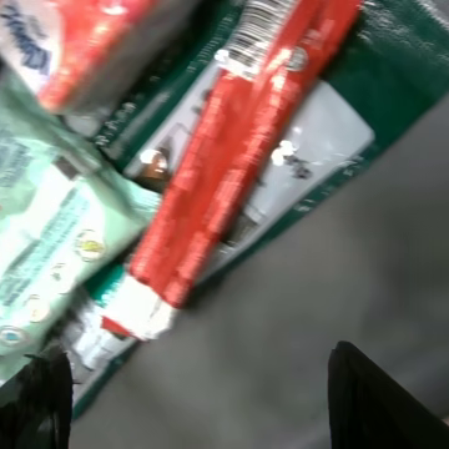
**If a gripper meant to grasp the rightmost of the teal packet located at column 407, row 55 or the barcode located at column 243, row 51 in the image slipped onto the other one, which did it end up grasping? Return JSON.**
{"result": "the barcode"}

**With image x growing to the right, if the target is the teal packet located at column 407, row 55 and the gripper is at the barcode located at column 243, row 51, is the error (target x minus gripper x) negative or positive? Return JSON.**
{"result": "positive"}

